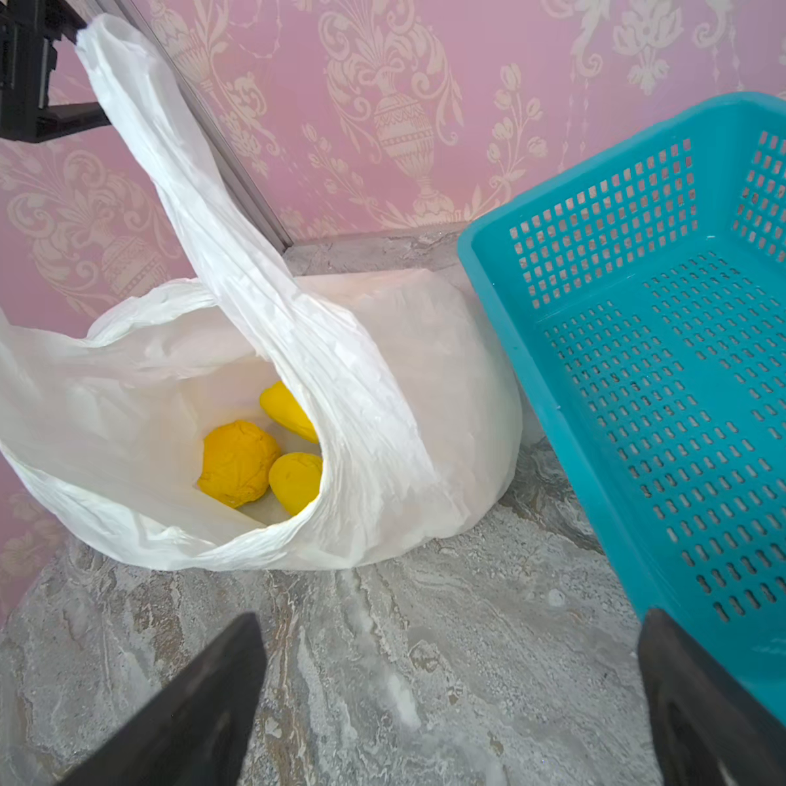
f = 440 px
Which side of the image, right or left, is farther from the bag at [100, 411]?
Answer:
right
Would it be wrong to say the teal perforated basket at [777, 304] is in the left half of the picture?
Answer:
yes
